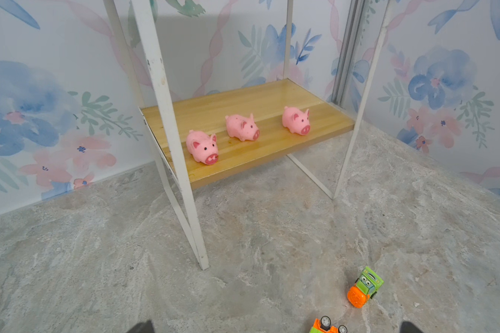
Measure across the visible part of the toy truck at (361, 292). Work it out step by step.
Physical size ~ 5.4 cm
Edges: (353, 304), (375, 273)
Size in pixels = sqrt((375 - 353)**2 + (304 - 273)**2) = 38 px
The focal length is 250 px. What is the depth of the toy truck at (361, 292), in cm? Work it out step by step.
Distance = focal length * physical size / size in pixels = 250 * 5.4 / 38 = 35.5 cm
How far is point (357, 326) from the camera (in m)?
0.35
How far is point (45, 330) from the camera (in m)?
0.32
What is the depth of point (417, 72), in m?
0.67
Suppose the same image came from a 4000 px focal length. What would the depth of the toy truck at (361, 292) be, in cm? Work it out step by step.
Distance = focal length * physical size / size in pixels = 4000 * 5.4 / 38 = 568.4 cm
